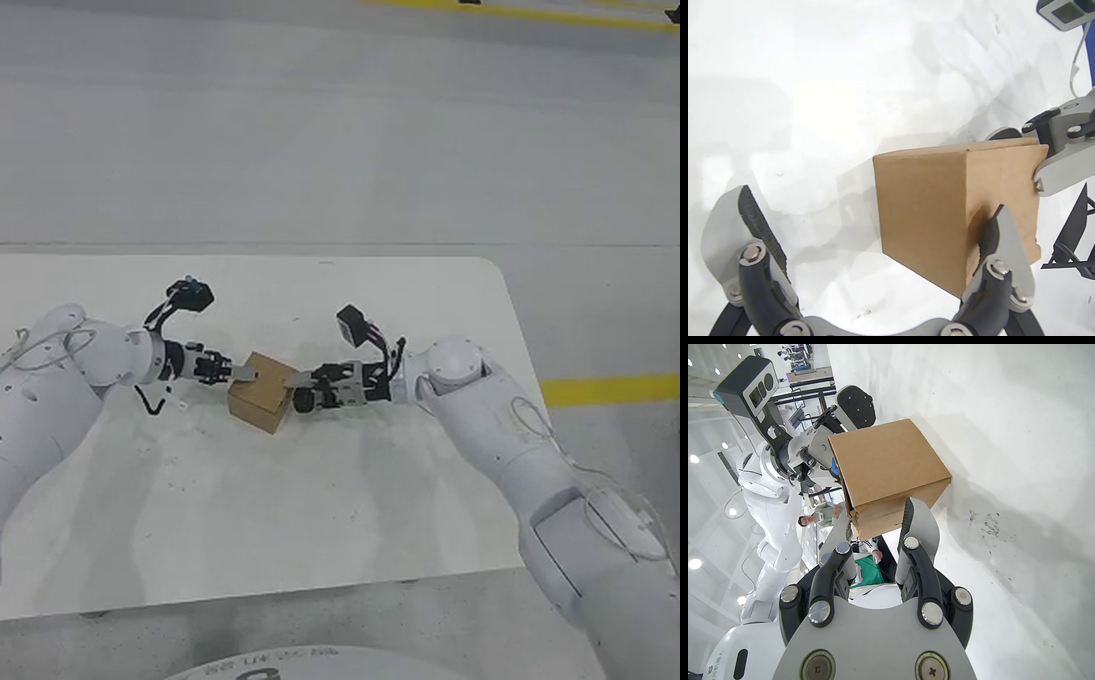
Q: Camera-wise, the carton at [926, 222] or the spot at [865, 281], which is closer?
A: carton at [926, 222]
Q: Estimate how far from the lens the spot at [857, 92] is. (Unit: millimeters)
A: 161
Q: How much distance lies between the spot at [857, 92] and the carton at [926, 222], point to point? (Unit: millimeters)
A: 102
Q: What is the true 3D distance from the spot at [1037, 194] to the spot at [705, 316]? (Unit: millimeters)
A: 216
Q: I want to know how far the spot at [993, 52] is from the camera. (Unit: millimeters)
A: 260
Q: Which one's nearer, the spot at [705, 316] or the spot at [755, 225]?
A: spot at [755, 225]
